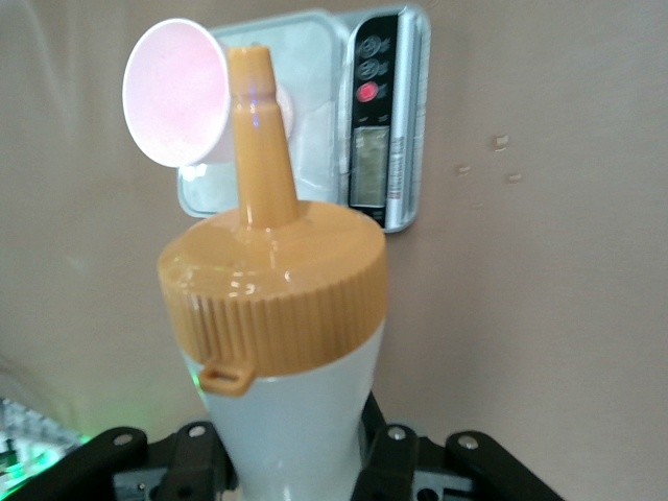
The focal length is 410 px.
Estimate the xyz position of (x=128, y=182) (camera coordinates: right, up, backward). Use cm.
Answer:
(-21.4, 7.2, -41.3)

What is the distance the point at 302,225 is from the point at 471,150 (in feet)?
0.70

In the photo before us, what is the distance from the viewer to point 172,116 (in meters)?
0.22

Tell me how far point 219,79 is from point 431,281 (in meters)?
0.19

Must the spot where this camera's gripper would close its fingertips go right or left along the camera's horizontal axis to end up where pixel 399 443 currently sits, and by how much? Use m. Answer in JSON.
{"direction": "right", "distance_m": 0.028}

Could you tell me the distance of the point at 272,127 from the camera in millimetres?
83

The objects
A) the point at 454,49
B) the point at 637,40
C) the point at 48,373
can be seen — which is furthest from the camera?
the point at 48,373

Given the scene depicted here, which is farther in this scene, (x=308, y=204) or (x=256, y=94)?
(x=308, y=204)

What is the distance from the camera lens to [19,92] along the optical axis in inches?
18.40

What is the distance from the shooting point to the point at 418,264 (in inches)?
11.72

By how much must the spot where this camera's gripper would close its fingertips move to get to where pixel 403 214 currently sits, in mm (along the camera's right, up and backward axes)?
(56, 85, -112)

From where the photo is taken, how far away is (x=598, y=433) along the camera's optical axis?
0.26 meters

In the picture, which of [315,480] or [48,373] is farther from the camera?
[48,373]

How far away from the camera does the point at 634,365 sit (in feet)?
0.82

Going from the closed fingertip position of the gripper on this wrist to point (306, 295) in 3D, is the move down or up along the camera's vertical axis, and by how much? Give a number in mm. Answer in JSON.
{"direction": "up", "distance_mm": 51}

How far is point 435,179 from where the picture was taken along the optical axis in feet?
0.93

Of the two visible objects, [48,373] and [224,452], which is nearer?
[224,452]

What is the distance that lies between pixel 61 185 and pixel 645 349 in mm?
567

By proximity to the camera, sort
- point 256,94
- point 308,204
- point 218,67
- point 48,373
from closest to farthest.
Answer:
1. point 256,94
2. point 308,204
3. point 218,67
4. point 48,373

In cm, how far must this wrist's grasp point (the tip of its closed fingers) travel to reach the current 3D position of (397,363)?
16.5

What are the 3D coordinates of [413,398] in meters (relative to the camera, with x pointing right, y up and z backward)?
(0.060, -0.114, -0.314)

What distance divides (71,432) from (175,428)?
200 mm

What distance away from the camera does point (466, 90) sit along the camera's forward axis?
10.53 inches

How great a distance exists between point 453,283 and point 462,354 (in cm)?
5.3

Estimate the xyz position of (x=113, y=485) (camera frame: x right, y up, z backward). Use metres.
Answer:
(-0.056, -0.059, -0.100)

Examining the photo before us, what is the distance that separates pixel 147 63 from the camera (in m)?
0.22
